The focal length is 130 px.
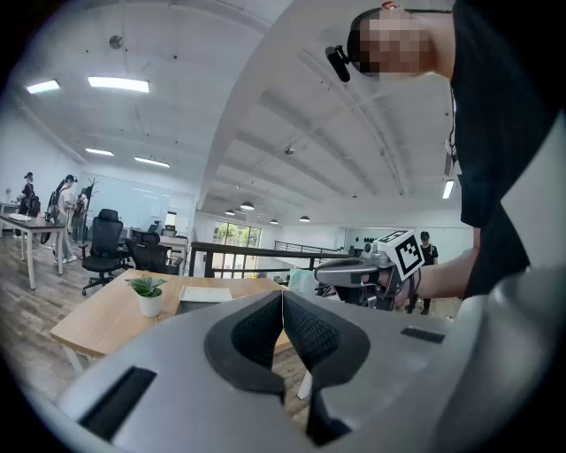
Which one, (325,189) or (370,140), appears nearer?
(370,140)

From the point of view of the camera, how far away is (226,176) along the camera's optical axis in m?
5.167

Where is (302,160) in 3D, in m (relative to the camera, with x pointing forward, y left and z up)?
(4.148, -0.673, 2.179)

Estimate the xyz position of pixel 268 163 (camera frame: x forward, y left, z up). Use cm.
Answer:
(434.8, 49.1, 217.5)

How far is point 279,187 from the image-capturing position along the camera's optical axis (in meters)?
5.746

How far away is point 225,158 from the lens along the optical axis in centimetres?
416.1

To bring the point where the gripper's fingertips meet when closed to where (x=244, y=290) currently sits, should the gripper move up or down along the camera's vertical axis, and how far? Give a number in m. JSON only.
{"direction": "down", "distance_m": 0.413}

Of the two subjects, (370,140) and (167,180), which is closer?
(370,140)

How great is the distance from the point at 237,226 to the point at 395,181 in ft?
21.797

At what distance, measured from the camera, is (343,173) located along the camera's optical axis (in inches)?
174.40

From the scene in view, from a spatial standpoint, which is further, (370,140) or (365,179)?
(365,179)

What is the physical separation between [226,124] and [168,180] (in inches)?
197.98

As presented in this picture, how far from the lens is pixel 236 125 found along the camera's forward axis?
1.104 m

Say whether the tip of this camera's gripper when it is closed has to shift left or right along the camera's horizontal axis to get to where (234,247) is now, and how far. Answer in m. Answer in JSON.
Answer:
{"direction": "left", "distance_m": 0.483}

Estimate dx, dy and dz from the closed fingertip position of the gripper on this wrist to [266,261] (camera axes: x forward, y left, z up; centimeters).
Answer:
(615.8, 77.7, -165.5)

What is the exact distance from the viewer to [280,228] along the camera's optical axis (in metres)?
6.903

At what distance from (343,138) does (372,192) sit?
318.8cm

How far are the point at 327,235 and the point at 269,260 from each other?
307.0 cm

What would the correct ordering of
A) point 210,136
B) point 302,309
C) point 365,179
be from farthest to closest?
point 365,179 > point 210,136 > point 302,309

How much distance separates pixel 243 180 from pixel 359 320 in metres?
5.952

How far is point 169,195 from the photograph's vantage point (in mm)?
4196

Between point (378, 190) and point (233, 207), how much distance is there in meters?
6.904

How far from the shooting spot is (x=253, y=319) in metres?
0.068

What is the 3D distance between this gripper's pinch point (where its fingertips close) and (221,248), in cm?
123.8

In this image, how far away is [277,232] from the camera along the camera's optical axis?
681.2cm

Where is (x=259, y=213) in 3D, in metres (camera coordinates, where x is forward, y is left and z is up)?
(6.732, 1.178, 0.632)

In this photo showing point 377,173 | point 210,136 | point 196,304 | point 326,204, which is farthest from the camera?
point 326,204
